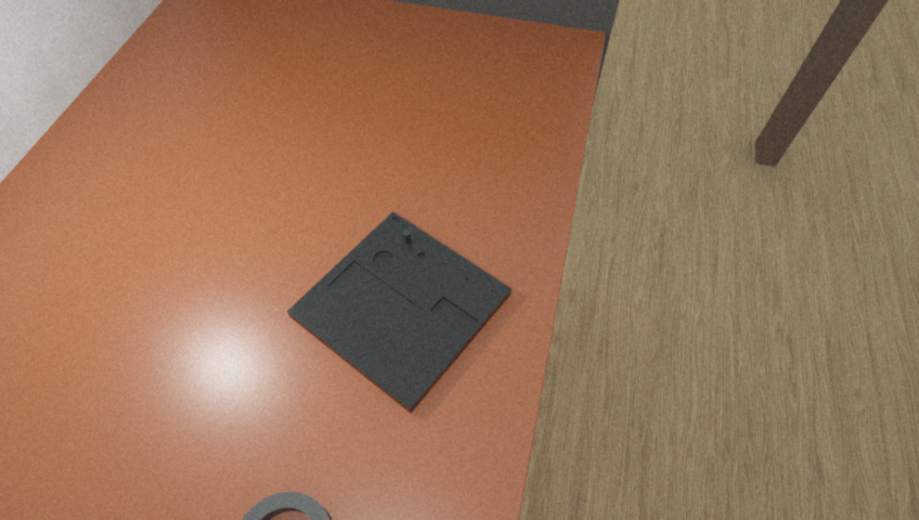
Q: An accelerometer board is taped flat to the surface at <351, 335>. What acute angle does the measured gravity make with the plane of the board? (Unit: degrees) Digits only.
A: 90
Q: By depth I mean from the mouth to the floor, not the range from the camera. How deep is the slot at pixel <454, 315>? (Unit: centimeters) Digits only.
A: 0.5
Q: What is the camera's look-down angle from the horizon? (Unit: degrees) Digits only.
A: 57
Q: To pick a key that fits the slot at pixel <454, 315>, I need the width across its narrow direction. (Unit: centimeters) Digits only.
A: 2.9
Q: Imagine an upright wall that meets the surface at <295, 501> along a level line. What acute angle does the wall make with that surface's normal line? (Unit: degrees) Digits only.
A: 0
